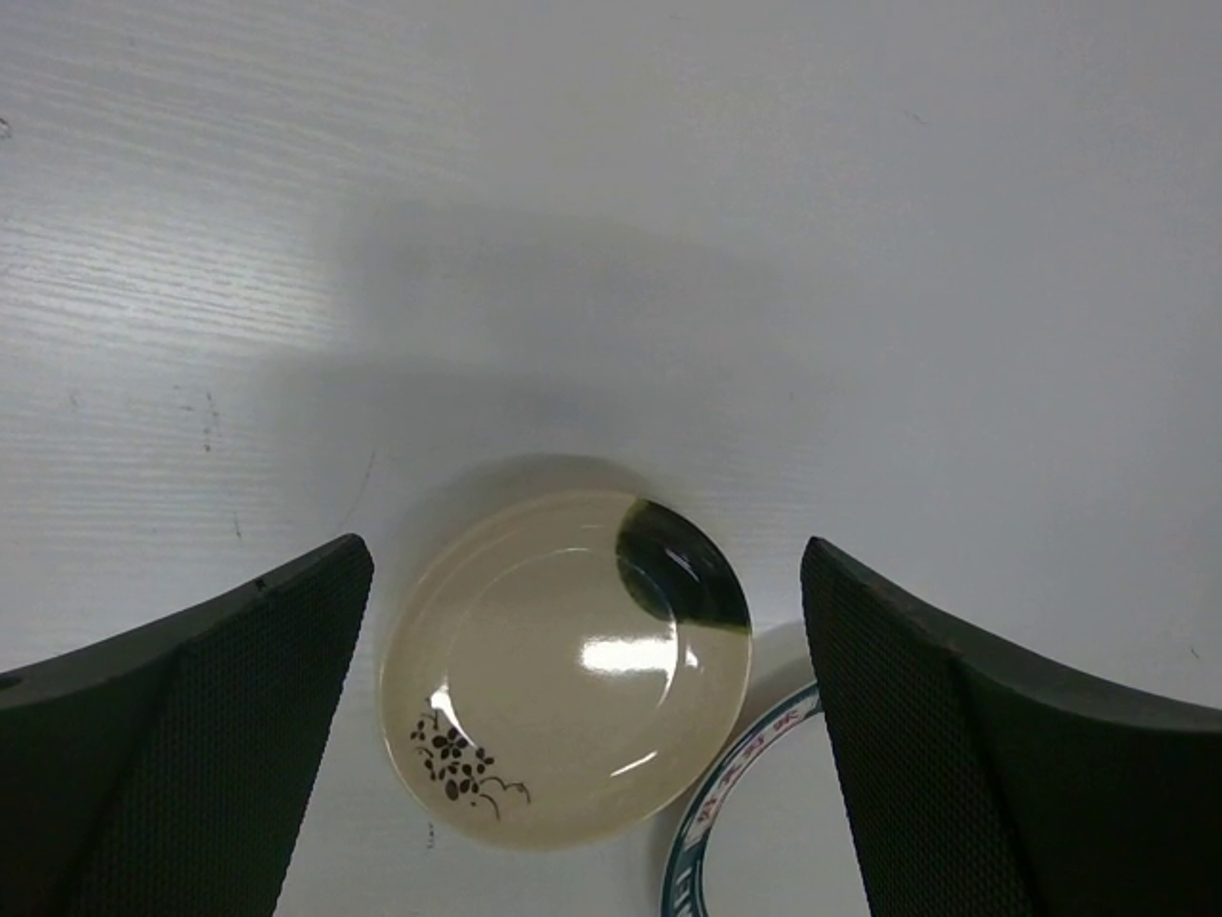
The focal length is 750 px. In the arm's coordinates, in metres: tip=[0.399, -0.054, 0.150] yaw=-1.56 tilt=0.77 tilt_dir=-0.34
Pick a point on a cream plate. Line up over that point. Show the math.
Cream plate: pixel (566, 663)
Where the gripper would land: (477, 451)
Error right in the image: about 0.033 m
Error up in the image: about -0.087 m
Image right, in the arm's axes = (cos(yaw), sin(yaw)) = (cos(-1.56), sin(-1.56)) = (0.011, -1.000)
Image up, in the arm's axes = (-sin(yaw), cos(yaw)) = (1.000, 0.011)
Move = error right * image right + error up * image up = 0.033 * (0.011, -1.000) + (-0.087) * (1.000, 0.011) = (-0.087, -0.034) m
Target = tip + move = (0.399, -0.054) + (-0.087, -0.034) = (0.312, -0.088) m
Length of the move = sqrt((-0.087)^2 + (-0.034)^2) = 0.093 m
Lined up before the move (within 0.02 m)? 0.093 >= 0.02, so no
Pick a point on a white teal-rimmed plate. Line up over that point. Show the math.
White teal-rimmed plate: pixel (766, 839)
Where the gripper would land: (477, 451)
Error right in the image: about 0.133 m
Error up in the image: about -0.191 m
Image right, in the arm's axes = (cos(yaw), sin(yaw)) = (cos(-1.56), sin(-1.56)) = (0.011, -1.000)
Image up, in the arm's axes = (-sin(yaw), cos(yaw)) = (1.000, 0.011)
Move = error right * image right + error up * image up = 0.133 * (0.011, -1.000) + (-0.191) * (1.000, 0.011) = (-0.190, -0.135) m
Target = tip + move = (0.399, -0.054) + (-0.190, -0.135) = (0.209, -0.189) m
Length of the move = sqrt((-0.190)^2 + (-0.135)^2) = 0.233 m
Lined up before the move (within 0.02 m)? 0.233 >= 0.02, so no
